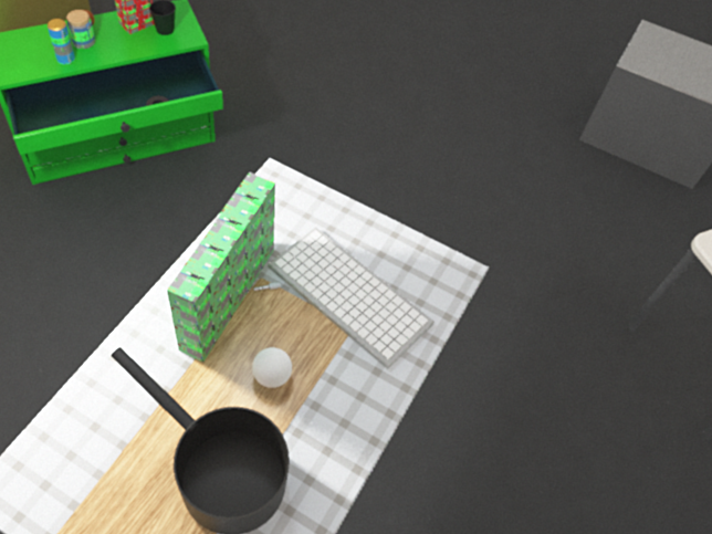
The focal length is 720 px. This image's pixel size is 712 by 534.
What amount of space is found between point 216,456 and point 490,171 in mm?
1826

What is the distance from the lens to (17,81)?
2.107m

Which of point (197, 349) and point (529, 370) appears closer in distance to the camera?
point (197, 349)

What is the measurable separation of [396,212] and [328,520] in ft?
5.073

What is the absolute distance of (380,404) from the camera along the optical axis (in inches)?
48.67

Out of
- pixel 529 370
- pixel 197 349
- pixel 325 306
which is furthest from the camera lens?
pixel 529 370

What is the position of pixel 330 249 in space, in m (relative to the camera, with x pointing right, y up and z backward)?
(-0.050, 0.034, -1.388)

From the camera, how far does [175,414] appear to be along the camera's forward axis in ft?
3.545

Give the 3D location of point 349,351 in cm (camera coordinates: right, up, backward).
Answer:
(-1.1, -14.9, -128.7)

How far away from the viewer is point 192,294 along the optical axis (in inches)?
42.80

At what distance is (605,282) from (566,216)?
287 mm

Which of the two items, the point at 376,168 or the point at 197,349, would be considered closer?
the point at 197,349

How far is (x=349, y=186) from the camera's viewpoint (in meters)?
2.586

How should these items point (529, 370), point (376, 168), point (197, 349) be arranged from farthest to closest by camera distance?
point (376, 168), point (529, 370), point (197, 349)

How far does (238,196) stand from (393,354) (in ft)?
1.260

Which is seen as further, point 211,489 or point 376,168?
point 376,168

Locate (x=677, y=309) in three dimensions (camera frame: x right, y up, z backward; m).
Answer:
(1.044, -0.137, -2.431)

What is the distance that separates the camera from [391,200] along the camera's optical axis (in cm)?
256.8

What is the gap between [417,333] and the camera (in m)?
1.307

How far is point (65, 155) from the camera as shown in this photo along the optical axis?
2.384m

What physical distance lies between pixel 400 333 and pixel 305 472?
0.303 meters

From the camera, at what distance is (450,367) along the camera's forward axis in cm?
221.6

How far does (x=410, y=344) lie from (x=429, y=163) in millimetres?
1500
